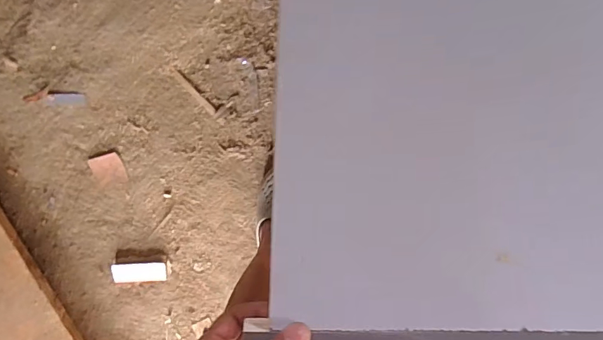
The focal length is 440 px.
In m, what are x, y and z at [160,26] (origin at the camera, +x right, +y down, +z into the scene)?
(-0.375, -0.380, 1.163)

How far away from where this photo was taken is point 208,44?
3.837ft

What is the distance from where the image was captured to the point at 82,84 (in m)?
1.164

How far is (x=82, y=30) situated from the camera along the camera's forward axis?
115.0 cm

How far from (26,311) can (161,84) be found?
69.6cm

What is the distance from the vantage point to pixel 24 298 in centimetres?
115.4

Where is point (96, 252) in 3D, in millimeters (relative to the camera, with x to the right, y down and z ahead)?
(-573, 231, 1222)

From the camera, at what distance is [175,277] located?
1251mm

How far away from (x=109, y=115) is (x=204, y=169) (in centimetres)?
29.5

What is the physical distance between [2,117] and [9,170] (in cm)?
14.2

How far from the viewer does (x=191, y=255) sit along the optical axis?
124.6cm

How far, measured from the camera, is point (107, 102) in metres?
1.177

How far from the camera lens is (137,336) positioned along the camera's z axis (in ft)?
4.100

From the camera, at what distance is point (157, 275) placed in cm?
124.2

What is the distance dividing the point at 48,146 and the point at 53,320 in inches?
18.32

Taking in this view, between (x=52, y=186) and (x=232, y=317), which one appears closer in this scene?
(x=232, y=317)

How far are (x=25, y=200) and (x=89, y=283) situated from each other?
0.934 feet

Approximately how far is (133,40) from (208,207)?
487mm

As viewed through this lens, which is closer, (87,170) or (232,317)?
(232,317)

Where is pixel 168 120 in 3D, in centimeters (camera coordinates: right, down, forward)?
(-36.5, -13.6, 119.6)

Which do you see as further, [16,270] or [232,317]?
[16,270]
